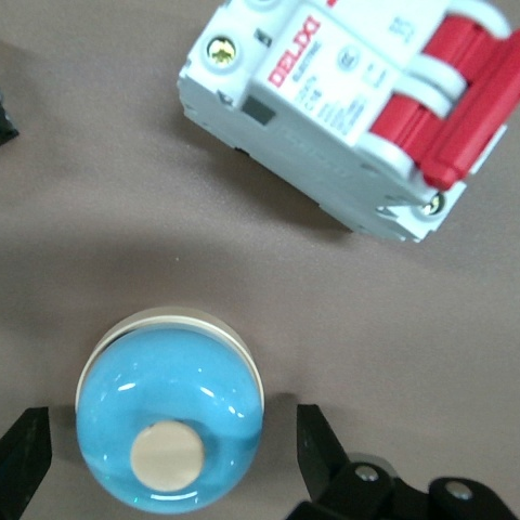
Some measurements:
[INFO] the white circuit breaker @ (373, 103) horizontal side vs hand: Right
